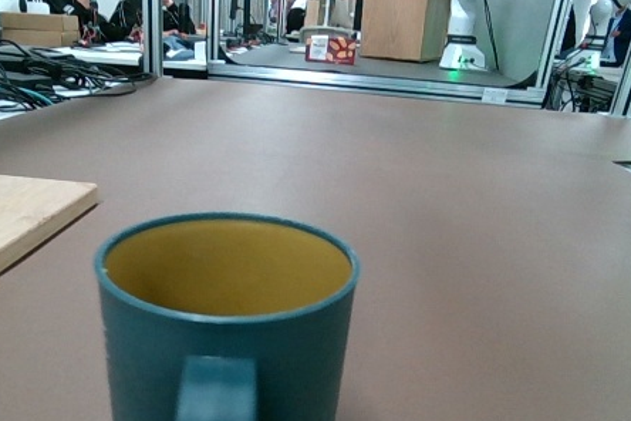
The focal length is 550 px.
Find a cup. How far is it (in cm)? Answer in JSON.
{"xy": [226, 306], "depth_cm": 19.6}
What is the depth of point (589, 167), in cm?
77.2
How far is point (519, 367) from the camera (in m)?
0.29
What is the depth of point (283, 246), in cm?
18.2
